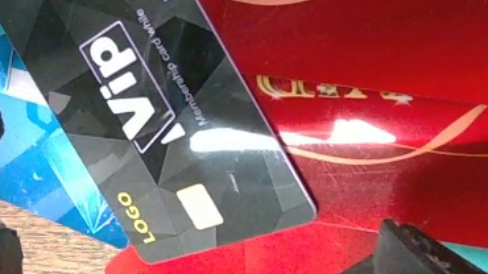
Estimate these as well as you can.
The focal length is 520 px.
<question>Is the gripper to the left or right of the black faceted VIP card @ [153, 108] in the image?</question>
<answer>right</answer>
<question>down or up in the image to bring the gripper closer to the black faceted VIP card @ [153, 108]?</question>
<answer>up</answer>
